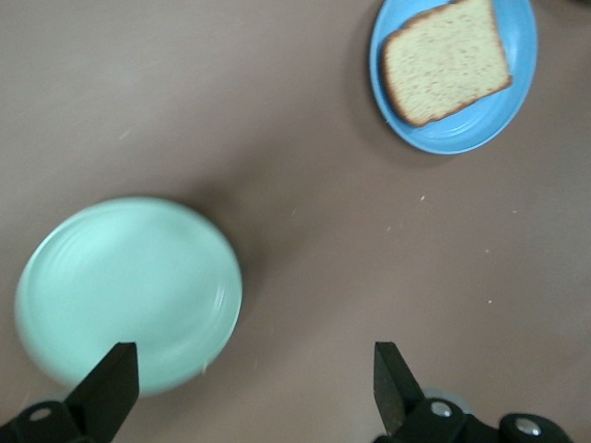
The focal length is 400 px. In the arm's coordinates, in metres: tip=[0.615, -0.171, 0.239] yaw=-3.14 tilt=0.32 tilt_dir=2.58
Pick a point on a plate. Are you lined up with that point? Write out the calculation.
Plate: at (416, 9)
Going straight down, the gripper lands at: (204, 200)
Error right in the image ≈ 0.230 m
Error up in the image ≈ 0.185 m
Image right, in the arm's axes = (cos(yaw), sin(yaw)) = (cos(-3.14), sin(-3.14)) = (-1.000, -0.002)
Image up, in the arm's axes = (-sin(yaw), cos(yaw)) = (0.002, -1.000)
Move = error right × image right + error up × image up = 0.230 × (-1.000, -0.002) + 0.185 × (0.002, -1.000) = (-0.230, -0.185) m
Target = tip + move = (0.615, -0.171) + (-0.230, -0.185) = (0.385, -0.356) m
Distance to move = √((-0.230)² + (-0.185)²) = 0.295 m
Lined up (within 0.02 m)? 0.295 ≥ 0.02, so no
